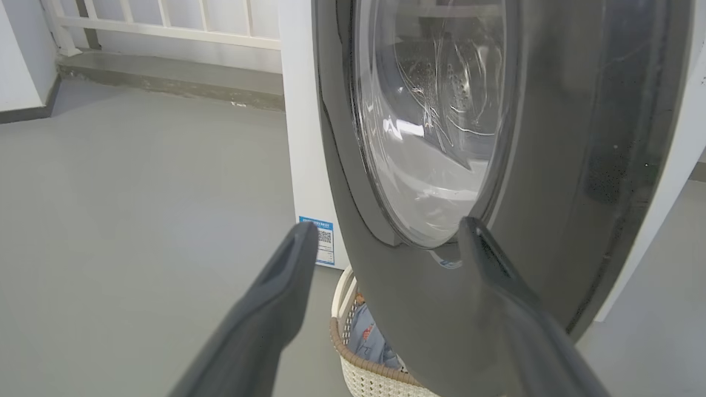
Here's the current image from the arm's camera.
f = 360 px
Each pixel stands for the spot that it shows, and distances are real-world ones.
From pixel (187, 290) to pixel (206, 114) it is 34.0 inches.
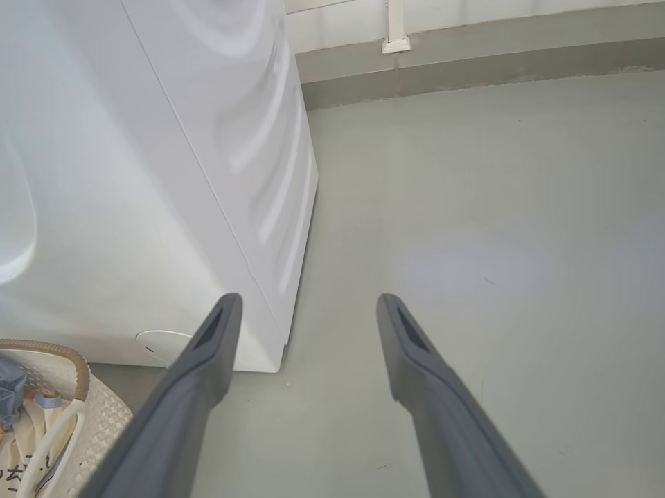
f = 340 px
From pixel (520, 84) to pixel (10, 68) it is 36.8 inches.
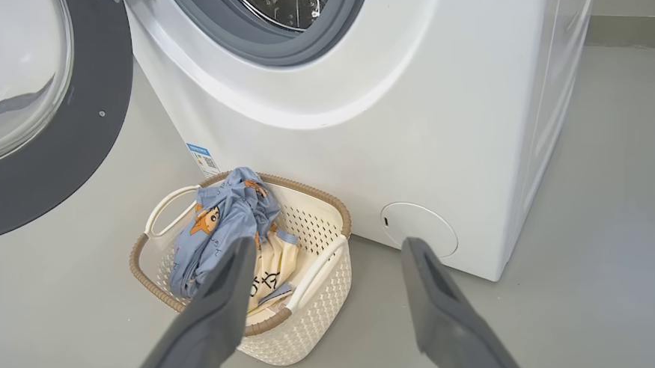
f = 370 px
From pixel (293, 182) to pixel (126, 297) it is 14.1 inches.
